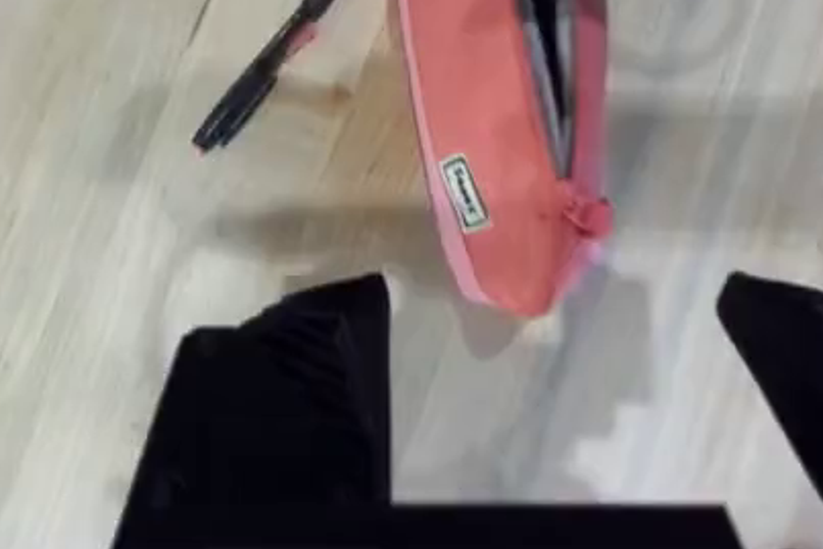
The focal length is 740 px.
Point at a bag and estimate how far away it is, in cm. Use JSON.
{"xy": [464, 194], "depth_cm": 33.8}
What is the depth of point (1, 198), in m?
0.387
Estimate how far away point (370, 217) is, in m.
0.390
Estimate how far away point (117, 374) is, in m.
0.382
